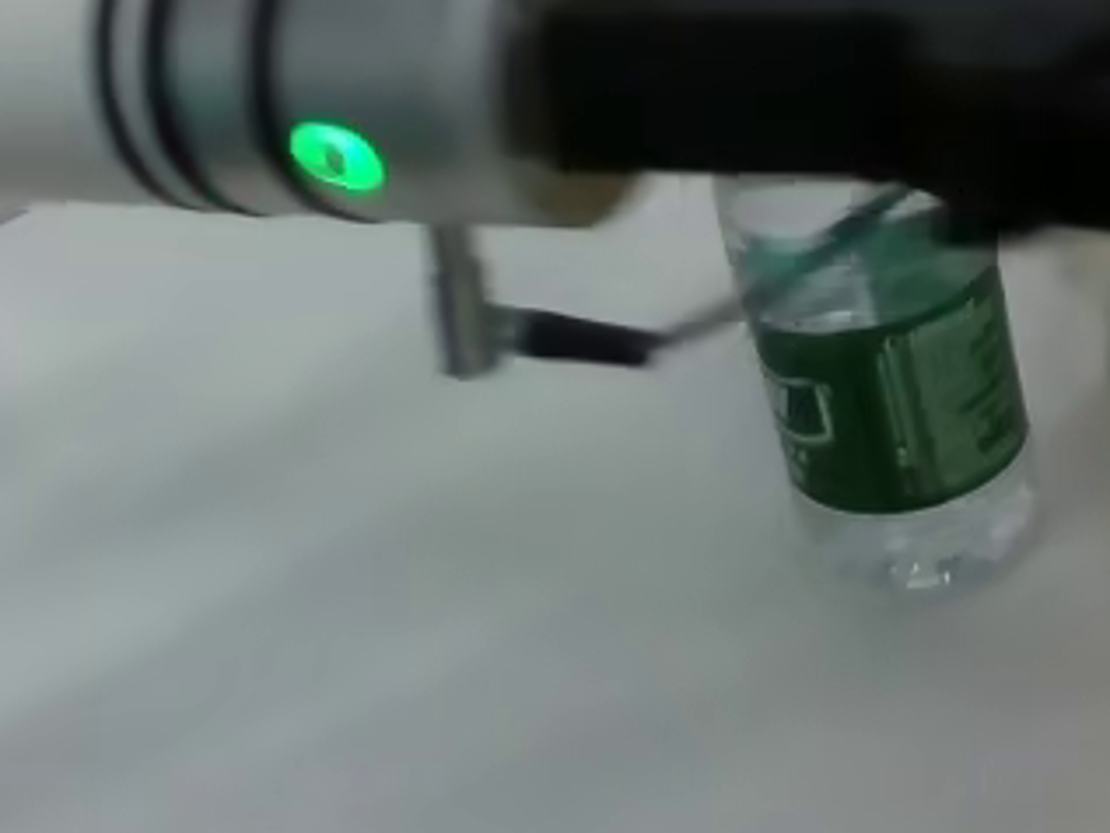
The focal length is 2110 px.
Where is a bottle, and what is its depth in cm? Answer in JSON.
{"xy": [887, 358], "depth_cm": 47.9}
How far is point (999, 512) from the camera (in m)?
0.509
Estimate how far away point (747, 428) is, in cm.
60.4
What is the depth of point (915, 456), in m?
0.493
